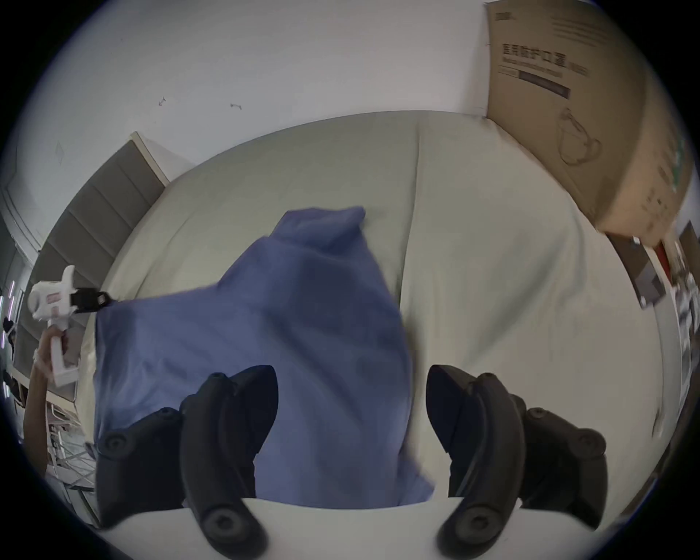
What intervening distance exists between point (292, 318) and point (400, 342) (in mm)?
112

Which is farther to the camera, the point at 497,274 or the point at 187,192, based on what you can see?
the point at 187,192

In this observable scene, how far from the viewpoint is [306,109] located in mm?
563

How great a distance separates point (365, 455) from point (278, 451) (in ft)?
0.253

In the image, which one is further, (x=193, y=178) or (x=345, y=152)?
(x=193, y=178)

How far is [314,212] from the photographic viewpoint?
0.927 feet

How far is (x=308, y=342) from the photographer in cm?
19.7

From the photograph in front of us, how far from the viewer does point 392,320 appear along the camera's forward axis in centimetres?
18.0

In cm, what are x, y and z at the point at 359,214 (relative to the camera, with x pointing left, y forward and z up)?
(-1.2, 25.9, 8.5)

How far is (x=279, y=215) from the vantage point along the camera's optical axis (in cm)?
30.0

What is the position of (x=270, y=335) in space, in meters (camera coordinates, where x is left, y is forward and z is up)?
(0.084, 0.203, -0.058)

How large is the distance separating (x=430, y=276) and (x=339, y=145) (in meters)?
0.385

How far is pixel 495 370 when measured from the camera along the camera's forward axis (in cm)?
14.1

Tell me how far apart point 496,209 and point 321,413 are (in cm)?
32.3

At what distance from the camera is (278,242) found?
235 mm

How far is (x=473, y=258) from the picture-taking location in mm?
202

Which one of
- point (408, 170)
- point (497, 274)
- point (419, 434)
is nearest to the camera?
point (419, 434)

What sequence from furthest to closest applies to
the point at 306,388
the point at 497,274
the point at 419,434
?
the point at 497,274 → the point at 306,388 → the point at 419,434

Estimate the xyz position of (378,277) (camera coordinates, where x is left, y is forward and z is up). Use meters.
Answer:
(-0.029, 0.207, 0.003)

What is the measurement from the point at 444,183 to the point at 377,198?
113 mm

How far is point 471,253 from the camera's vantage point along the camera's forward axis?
20.6cm

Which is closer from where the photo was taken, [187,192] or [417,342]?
[417,342]

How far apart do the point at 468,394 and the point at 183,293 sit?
35.7 cm
